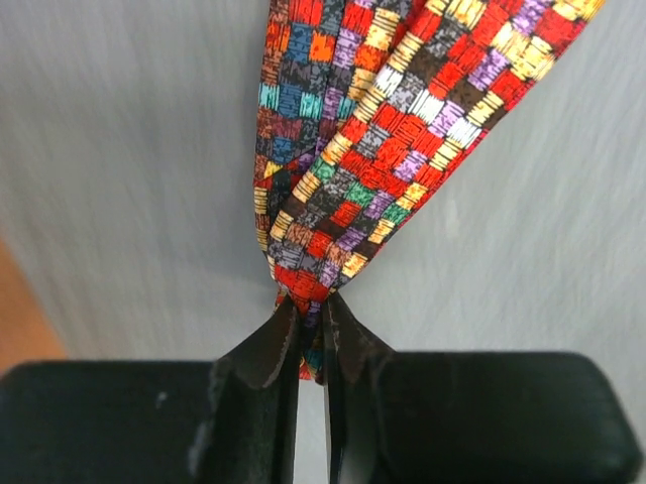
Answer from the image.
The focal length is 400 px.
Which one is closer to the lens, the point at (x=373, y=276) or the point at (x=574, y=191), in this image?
The point at (x=574, y=191).

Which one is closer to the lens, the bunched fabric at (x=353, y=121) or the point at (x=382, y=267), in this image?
The bunched fabric at (x=353, y=121).

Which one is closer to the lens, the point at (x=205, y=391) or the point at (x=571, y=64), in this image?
The point at (x=205, y=391).

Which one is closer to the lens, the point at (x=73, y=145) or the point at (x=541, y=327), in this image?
The point at (x=73, y=145).

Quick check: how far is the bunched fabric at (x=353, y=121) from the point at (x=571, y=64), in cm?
5.8 centimeters.

